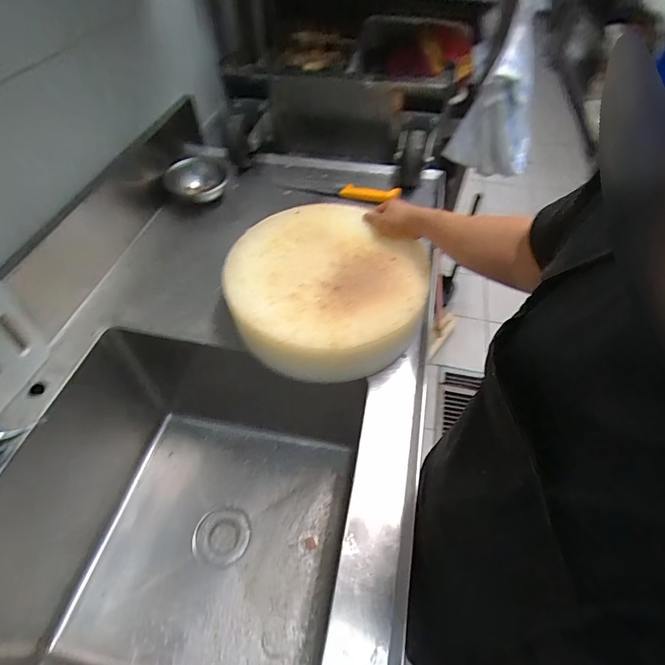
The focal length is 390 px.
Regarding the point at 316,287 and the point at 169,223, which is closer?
the point at 316,287

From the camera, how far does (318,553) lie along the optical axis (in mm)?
829

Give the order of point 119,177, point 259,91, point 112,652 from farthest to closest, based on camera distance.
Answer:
point 259,91, point 119,177, point 112,652

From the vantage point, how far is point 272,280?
2.303 ft

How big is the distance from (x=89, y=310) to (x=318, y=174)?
64.6cm

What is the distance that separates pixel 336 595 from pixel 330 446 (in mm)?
462

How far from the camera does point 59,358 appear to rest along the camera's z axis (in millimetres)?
704

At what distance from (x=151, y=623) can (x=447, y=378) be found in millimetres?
1271

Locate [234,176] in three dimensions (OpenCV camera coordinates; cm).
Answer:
(-25.8, -41.0, 102.7)

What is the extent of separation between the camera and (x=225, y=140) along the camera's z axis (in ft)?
3.512

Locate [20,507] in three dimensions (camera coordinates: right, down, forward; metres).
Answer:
(-0.608, 0.342, 0.763)

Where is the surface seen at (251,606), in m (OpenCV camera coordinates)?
(-0.159, 0.540, 0.772)

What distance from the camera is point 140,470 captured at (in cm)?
93.2

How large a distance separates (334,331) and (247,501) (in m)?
0.513

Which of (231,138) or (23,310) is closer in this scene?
(23,310)

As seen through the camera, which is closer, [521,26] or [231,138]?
[521,26]

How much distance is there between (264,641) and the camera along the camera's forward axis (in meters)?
0.738

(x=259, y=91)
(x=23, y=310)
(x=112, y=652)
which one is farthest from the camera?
(x=259, y=91)

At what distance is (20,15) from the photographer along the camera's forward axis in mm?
827

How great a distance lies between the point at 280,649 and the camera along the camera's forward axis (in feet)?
2.396

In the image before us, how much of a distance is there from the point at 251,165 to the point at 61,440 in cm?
79.0

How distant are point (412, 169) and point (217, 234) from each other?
1.705 ft

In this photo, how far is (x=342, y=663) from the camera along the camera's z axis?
1.498 feet
